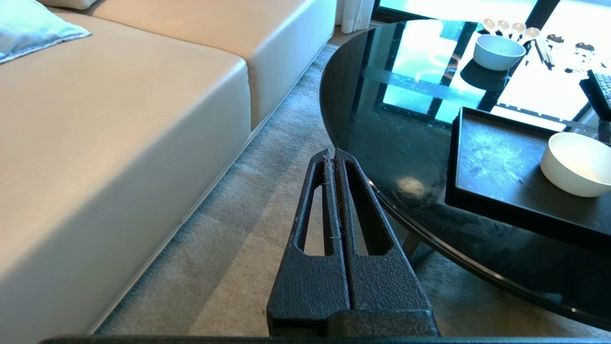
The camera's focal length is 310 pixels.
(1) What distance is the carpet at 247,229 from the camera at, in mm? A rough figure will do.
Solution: ~949 mm
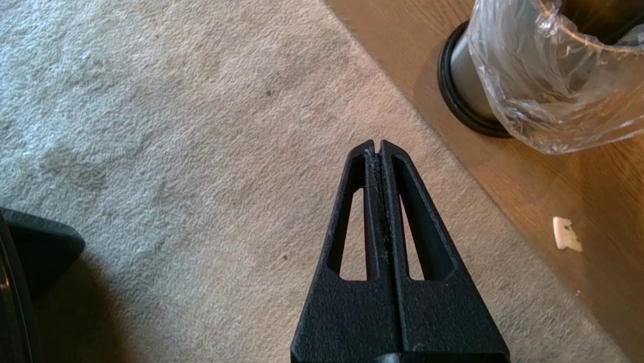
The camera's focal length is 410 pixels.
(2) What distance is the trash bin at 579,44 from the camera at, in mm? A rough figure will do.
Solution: ~400 mm
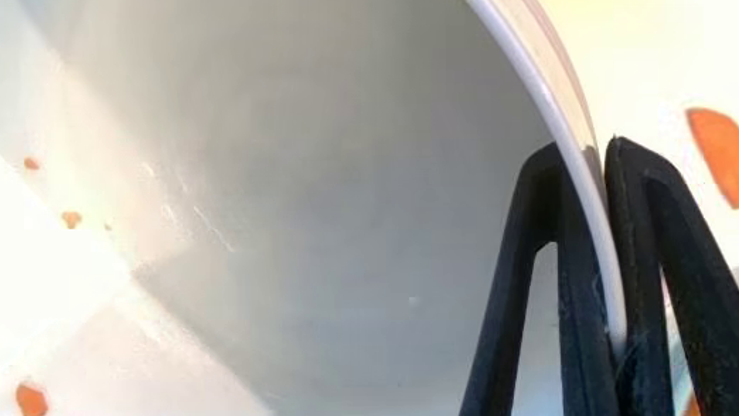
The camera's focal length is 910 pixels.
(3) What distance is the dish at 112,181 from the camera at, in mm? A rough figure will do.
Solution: ~187 mm
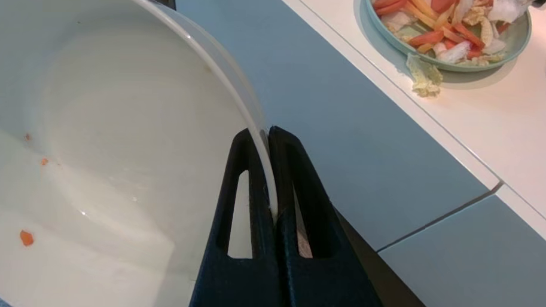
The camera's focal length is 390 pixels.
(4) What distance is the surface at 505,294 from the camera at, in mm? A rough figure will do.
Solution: ~475 mm
